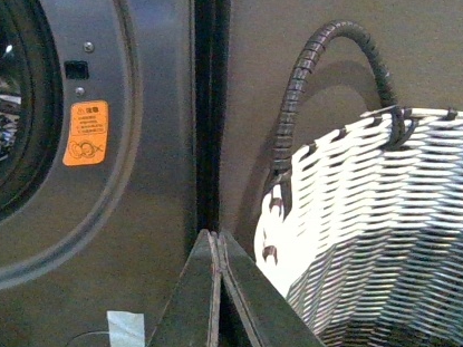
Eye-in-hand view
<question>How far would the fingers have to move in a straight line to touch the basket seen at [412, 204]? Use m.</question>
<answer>I estimate 0.354 meters.</answer>
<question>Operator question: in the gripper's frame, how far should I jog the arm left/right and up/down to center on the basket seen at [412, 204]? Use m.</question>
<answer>It's 0.206 meters right and 0.171 meters down in the gripper's frame.</answer>
